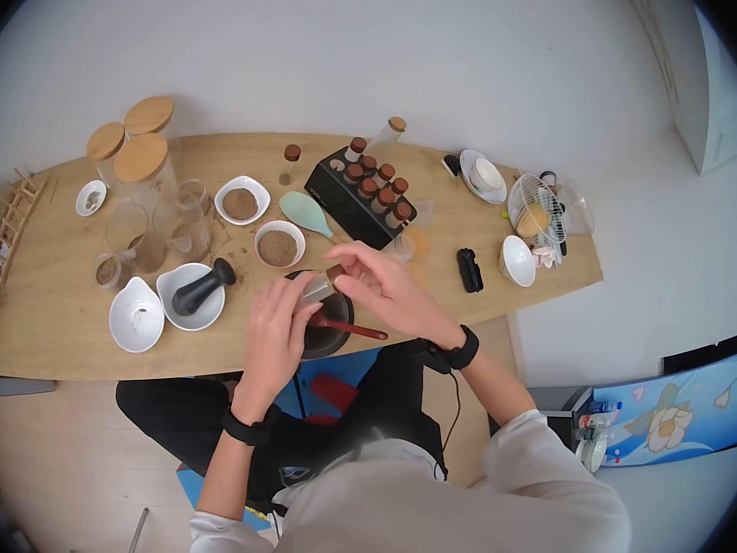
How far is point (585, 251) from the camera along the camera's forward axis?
910mm

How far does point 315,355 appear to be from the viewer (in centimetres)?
41.4

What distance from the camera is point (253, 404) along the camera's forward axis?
28.5cm

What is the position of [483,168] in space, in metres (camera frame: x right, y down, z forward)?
(0.343, -0.319, 0.742)

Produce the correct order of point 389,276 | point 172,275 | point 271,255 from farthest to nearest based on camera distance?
1. point 271,255
2. point 172,275
3. point 389,276

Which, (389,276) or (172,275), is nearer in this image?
(389,276)

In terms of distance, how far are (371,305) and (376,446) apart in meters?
0.294

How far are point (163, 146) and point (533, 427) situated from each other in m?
0.667

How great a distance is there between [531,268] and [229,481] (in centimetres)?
82.8

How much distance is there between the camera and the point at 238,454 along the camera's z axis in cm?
26.4

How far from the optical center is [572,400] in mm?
930

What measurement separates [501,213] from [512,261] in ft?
0.600

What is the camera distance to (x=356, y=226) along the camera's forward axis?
55.7 cm

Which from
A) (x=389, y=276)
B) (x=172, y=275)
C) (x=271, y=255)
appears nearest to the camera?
(x=389, y=276)

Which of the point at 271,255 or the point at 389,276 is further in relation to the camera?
the point at 271,255

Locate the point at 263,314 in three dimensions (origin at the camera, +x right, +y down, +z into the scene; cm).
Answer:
(-12.2, 4.4, 31.1)

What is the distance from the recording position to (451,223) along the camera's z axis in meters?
0.707

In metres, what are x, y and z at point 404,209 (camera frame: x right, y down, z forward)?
(0.065, -0.119, 0.490)

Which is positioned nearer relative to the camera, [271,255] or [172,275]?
[172,275]

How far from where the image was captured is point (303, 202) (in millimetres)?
542

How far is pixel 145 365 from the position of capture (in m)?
0.349

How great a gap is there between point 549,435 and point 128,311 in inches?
26.20

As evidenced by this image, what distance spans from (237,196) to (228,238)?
0.269 ft
